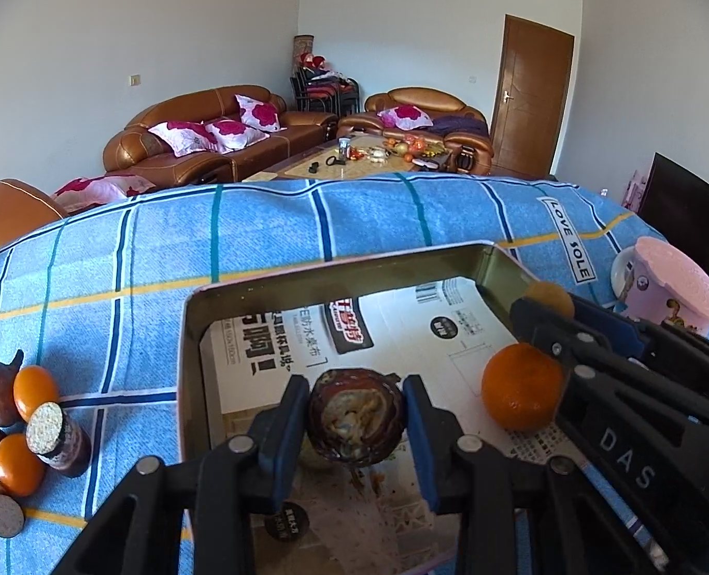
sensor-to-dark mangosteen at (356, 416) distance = 4 in.
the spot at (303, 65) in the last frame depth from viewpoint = 120 in.
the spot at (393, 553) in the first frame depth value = 4 in.
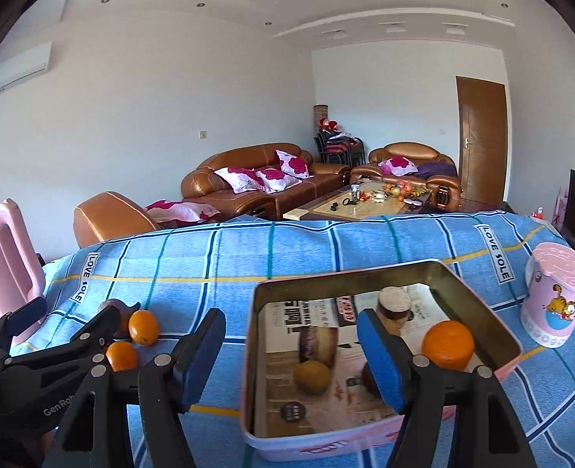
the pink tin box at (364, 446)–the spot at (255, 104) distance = 137 in.
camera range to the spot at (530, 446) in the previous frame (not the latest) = 5 in.
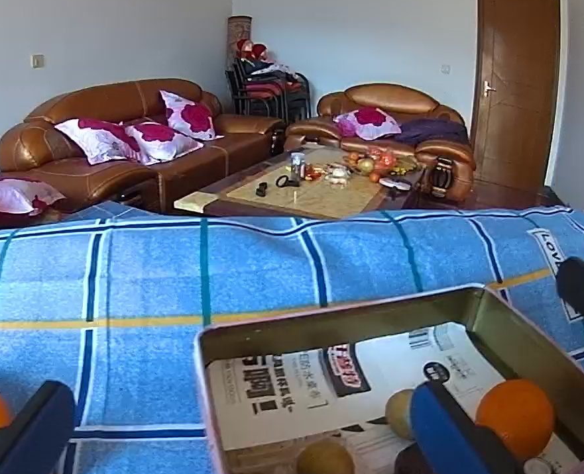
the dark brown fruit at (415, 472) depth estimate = 6 in.
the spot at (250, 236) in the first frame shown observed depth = 8 in.
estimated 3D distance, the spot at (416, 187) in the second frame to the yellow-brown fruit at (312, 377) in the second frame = 85 in.
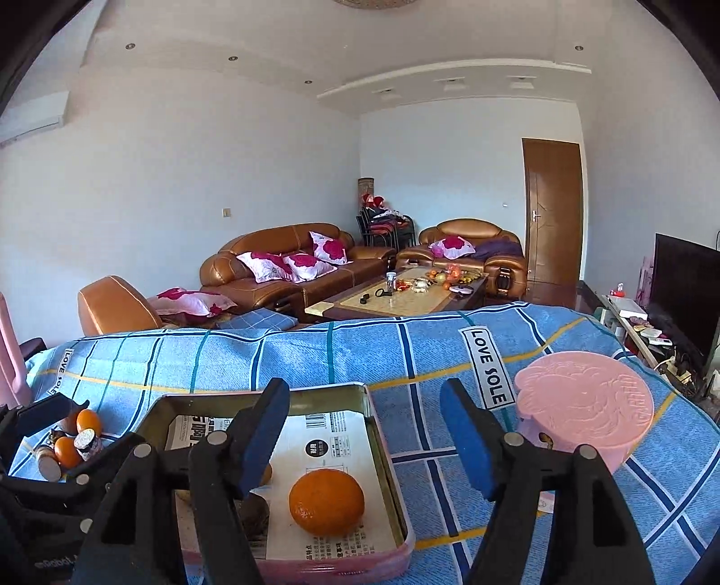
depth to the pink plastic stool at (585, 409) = 4 in.
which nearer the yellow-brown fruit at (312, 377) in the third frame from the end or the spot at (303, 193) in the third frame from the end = The yellow-brown fruit at (312, 377) in the third frame from the end.
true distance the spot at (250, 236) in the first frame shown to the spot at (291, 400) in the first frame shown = 6 in.
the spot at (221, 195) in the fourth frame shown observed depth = 90 in.
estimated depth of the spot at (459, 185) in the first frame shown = 10 in.
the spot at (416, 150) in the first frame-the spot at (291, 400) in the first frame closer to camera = The spot at (291, 400) in the first frame.
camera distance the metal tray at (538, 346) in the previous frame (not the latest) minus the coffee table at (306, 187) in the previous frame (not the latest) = -57 in.
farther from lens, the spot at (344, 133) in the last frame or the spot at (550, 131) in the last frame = The spot at (344, 133) in the last frame.
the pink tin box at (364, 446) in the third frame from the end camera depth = 4 in.
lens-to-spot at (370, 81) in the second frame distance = 131 in.
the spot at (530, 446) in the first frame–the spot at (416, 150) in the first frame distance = 71 in.
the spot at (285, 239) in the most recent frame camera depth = 108 in.
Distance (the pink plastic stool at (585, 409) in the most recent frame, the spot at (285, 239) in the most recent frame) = 115 in.
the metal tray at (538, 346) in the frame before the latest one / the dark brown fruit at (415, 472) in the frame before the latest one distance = 5 in.
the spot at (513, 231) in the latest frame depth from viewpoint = 134 in.
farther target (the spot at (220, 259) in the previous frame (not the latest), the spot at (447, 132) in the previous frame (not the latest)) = The spot at (447, 132) in the previous frame (not the latest).
